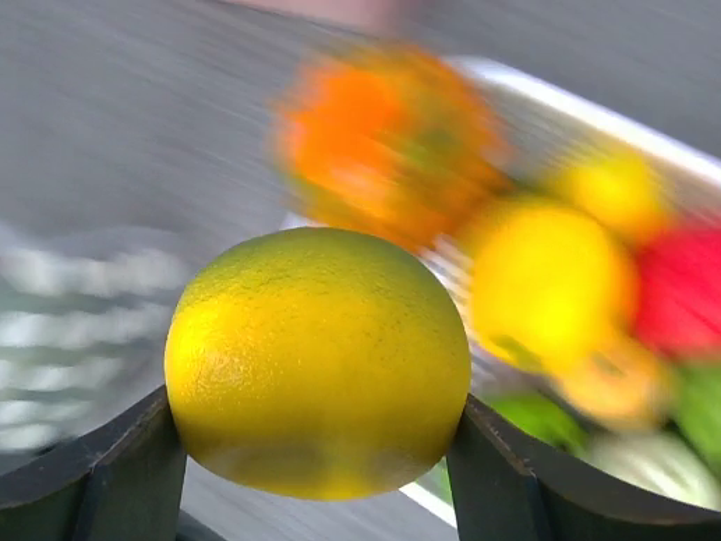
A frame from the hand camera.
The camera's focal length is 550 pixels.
depth at the yellow-green fruit at <318, 361>: 10.6 cm
the yellow-green fruit at <318, 361> physical width: 6.6 cm
